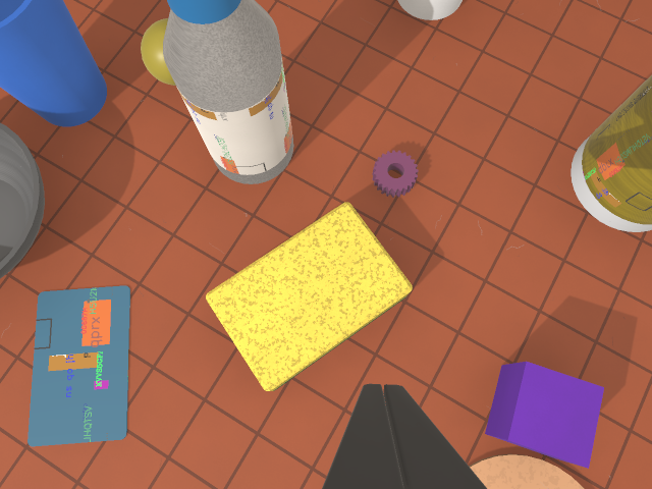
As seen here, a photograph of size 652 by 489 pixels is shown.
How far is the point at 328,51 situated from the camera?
35.6 cm

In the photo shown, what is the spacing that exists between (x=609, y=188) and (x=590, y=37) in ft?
0.417

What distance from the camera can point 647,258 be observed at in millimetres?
317

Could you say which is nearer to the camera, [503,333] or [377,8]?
[503,333]

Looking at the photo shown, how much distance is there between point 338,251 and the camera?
0.294 meters

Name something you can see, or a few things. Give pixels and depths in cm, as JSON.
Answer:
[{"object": "block", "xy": [545, 412], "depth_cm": 25.7}, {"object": "cup", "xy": [48, 62], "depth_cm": 28.0}, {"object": "card", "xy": [80, 367], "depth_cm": 30.1}, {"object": "gear", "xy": [398, 165], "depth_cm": 32.6}, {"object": "sponge", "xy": [308, 295], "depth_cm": 28.8}, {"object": "bottle", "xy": [232, 84], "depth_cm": 22.8}]

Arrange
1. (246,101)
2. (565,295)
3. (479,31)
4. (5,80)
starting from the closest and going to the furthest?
(246,101) → (5,80) → (565,295) → (479,31)

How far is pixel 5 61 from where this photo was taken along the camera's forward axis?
0.263 meters

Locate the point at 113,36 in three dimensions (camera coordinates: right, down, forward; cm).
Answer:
(-14.4, -14.1, 36.0)

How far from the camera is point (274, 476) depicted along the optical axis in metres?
0.286

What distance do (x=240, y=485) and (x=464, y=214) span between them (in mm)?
201

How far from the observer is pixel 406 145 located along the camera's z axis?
0.338 metres

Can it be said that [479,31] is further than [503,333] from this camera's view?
Yes

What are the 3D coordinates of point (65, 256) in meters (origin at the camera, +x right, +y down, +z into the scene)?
(-0.157, 0.007, 0.319)

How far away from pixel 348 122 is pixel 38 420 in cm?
25.2

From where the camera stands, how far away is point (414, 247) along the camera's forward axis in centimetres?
32.0

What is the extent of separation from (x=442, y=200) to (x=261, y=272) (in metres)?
0.121

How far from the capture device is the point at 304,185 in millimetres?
331
